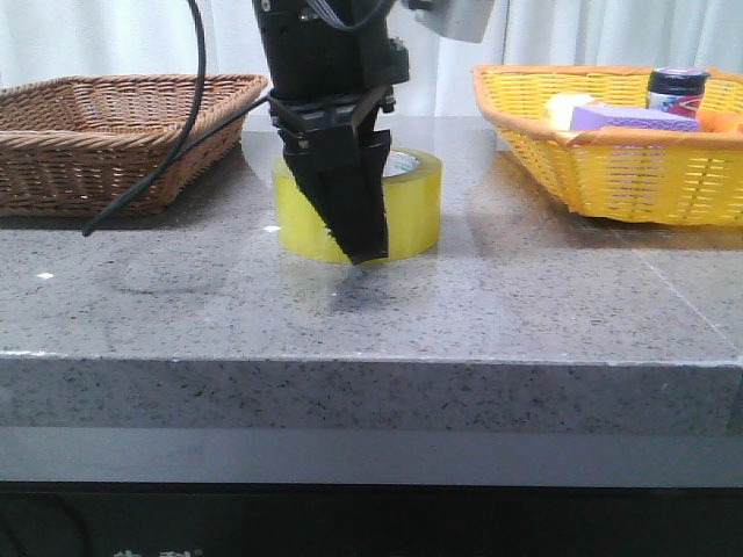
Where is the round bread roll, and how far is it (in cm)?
(557, 108), 58.5 cm
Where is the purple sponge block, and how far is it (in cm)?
(662, 118), 53.3 cm
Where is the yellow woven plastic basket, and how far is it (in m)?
(659, 178), 0.341 m
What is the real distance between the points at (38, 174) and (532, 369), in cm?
33.9
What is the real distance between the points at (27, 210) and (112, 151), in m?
0.10
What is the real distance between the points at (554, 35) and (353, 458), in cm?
72.6
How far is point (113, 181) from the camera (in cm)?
38.5
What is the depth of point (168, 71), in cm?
83.3
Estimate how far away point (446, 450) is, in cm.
29.2
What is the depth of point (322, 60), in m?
0.27
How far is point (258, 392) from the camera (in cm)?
25.8
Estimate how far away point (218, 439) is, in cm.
29.1
